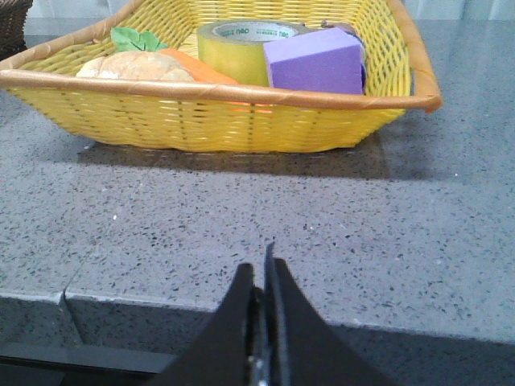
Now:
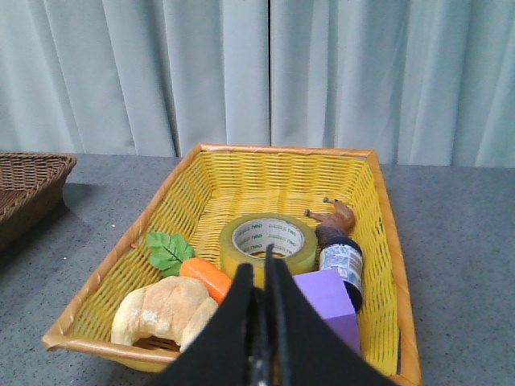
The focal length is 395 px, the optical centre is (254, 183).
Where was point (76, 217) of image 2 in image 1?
hidden
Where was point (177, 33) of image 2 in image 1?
out of view
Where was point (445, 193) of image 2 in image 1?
[457, 34]
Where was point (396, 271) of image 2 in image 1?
[408, 35]
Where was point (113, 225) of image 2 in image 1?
hidden
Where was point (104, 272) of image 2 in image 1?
[56, 46]
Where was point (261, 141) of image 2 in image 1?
out of view
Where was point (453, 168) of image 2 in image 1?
[465, 19]
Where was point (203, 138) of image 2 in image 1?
out of view
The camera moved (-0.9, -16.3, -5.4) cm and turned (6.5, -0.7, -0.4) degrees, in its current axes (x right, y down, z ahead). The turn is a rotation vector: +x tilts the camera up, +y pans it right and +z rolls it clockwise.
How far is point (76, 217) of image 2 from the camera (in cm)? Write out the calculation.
In image 1: hidden, so can't triangulate
Depth by eye ≈ 60.4 cm
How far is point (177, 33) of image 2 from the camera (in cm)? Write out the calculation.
In image 1: out of view, so can't triangulate
Depth by eye ≈ 68.8 cm
